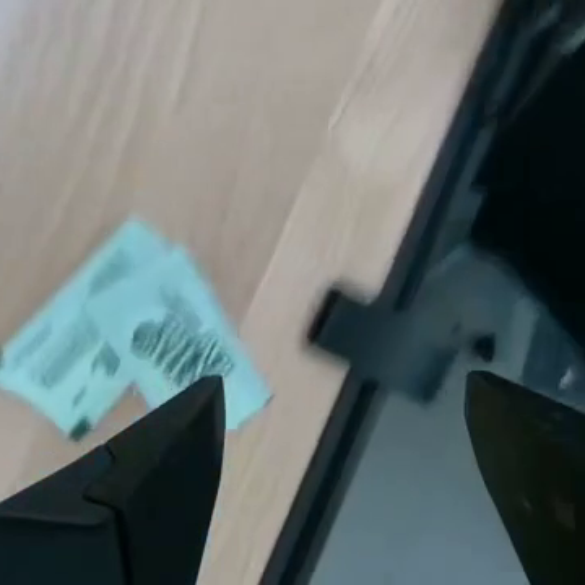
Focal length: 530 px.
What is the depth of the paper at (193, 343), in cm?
17.8
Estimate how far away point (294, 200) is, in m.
0.19
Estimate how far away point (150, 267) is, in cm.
17.4
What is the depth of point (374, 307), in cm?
21.2
